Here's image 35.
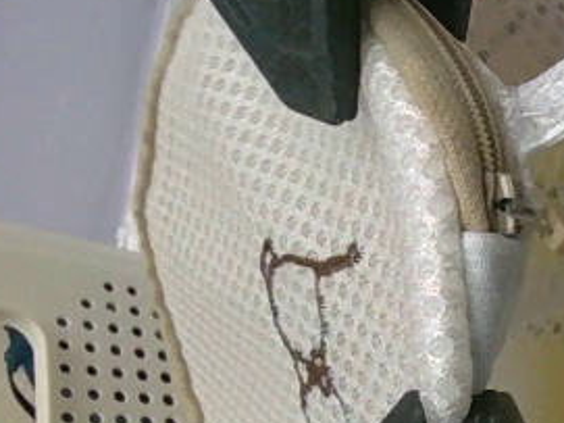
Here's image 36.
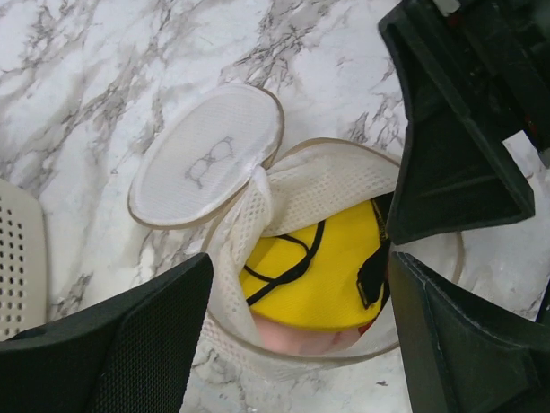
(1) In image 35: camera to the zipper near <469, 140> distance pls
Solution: 13.1 cm
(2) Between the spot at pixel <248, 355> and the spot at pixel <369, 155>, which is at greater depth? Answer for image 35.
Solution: the spot at pixel <248, 355>
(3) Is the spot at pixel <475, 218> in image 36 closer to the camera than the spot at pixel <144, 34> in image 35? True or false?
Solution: true
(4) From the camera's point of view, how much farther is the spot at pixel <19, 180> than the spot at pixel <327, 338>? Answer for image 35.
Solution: 51.5 cm
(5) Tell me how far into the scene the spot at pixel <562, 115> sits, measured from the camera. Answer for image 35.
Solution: 13.2 cm
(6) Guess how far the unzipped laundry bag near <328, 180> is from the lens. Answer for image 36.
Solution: 27.2 cm
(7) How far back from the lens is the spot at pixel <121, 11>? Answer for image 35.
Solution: 69.9 cm
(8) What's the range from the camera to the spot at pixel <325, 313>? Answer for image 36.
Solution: 24.6 cm
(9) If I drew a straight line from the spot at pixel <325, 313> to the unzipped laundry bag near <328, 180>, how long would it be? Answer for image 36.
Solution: 9.1 cm
